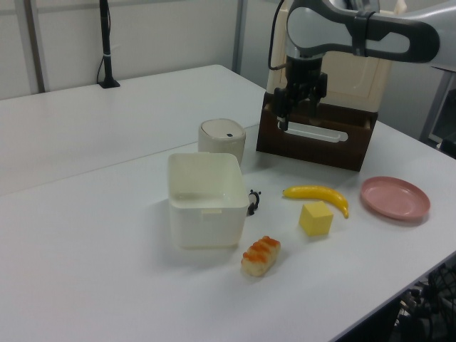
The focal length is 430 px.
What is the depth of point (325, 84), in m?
0.98
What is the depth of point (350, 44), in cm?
68.1
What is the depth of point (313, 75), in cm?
90.1
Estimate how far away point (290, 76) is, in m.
0.91
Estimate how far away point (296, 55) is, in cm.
87.1
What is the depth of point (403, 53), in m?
0.64
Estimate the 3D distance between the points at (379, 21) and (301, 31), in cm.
13.0
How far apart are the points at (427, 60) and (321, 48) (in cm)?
16.9
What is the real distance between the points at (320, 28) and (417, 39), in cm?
15.2
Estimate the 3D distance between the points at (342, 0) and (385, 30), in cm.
11.9
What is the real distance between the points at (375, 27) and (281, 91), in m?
0.29
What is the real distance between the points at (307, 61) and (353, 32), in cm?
23.1
